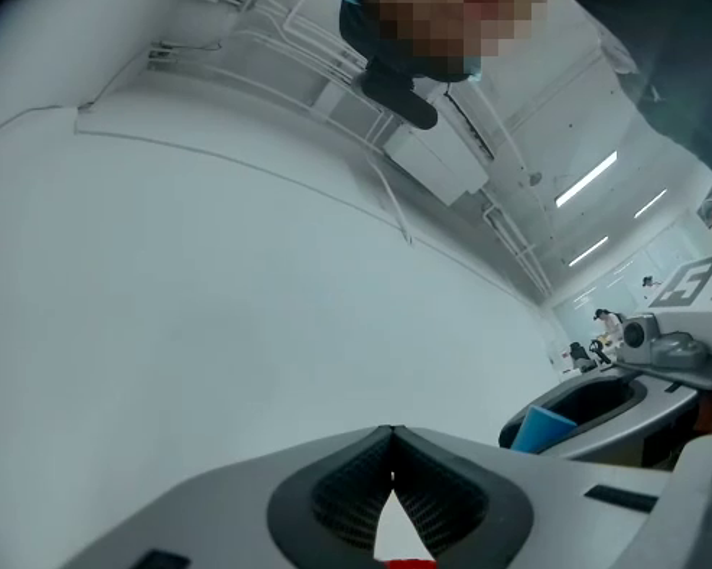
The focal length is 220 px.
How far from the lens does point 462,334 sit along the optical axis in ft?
3.163

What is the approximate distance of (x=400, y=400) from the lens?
521 mm

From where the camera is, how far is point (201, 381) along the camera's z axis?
0.327 meters

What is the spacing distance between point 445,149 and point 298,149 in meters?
1.200

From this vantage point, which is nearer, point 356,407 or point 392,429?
point 392,429

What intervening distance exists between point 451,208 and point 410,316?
8.008ft

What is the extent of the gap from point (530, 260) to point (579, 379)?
4.169m

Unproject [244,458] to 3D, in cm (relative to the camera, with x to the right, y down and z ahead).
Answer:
(-19.6, 27.6, 27.9)

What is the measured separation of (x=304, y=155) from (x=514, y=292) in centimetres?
332.4

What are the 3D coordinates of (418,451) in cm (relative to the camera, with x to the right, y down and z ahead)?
(2.3, 6.5, 6.8)

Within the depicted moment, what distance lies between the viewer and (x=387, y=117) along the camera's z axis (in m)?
1.637

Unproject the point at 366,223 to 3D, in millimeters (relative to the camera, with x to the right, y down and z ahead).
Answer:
(46, -305, 1082)

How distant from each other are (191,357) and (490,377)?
1.135 m

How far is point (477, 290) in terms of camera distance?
1.565 metres

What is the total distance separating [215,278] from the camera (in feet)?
1.554

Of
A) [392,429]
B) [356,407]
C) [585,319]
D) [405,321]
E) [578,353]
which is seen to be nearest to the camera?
[392,429]

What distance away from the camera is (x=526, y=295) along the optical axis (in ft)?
12.514

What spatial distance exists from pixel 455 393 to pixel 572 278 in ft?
22.910

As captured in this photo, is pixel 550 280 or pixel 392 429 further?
pixel 550 280

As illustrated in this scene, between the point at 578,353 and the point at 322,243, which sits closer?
the point at 322,243

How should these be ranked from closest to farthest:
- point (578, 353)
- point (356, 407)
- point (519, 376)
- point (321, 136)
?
point (356, 407)
point (519, 376)
point (321, 136)
point (578, 353)

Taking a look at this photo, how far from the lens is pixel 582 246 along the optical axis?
3.859 meters

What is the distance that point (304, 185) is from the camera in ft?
3.187
